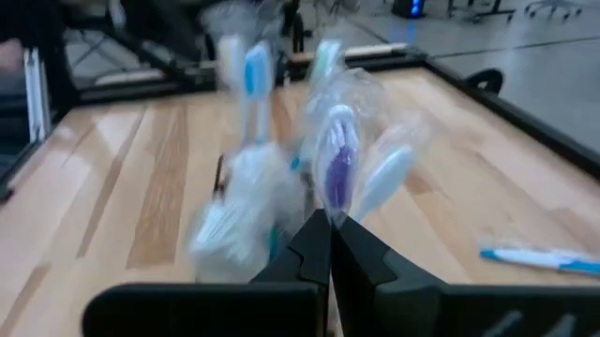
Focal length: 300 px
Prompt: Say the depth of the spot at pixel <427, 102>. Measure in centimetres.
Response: That's 54.3 cm.

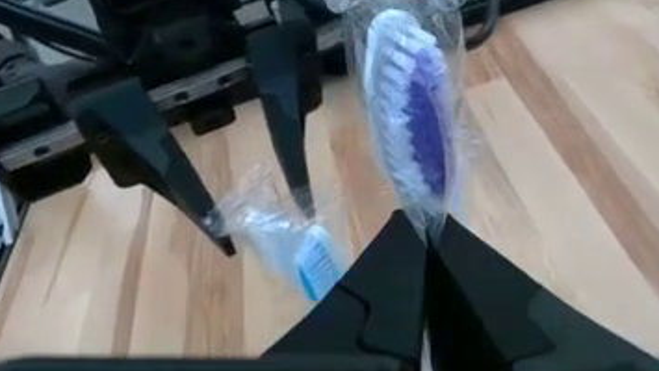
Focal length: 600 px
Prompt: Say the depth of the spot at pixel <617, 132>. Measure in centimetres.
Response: That's 46.0 cm.

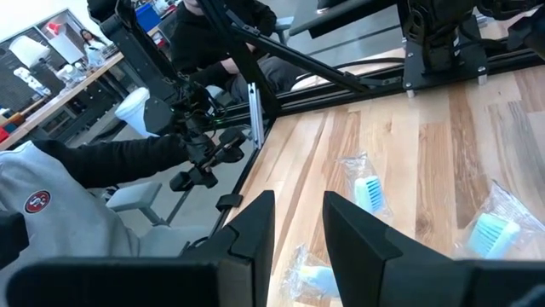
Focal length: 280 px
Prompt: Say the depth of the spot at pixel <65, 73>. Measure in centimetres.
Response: That's 279.4 cm.

